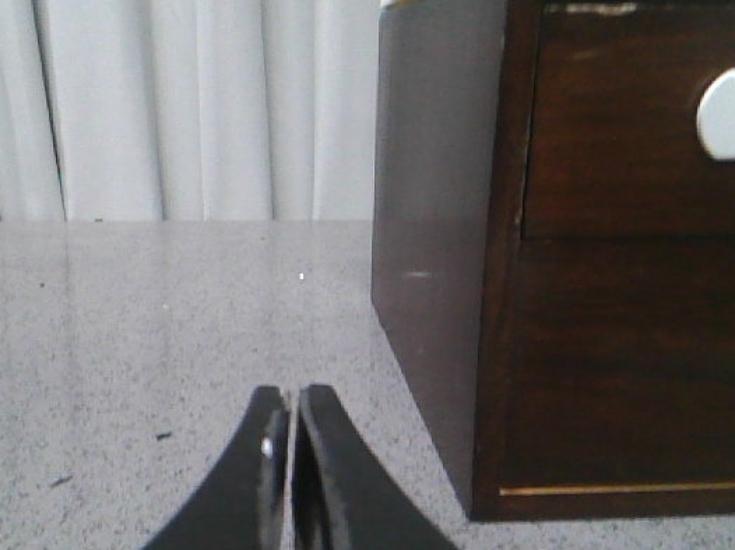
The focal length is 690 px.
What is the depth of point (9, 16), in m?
0.710
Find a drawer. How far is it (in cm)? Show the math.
Position in the image: (619, 162)
Edge pixels: (630, 3), (630, 236)
Apparent size = 236 - 3 = 233 px
True size: about 7.9 cm
Depth = focal length * true size / apparent size = 690 * 7.9 / 233 = 23.4 cm
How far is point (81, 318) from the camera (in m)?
0.495
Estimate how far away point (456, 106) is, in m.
0.281
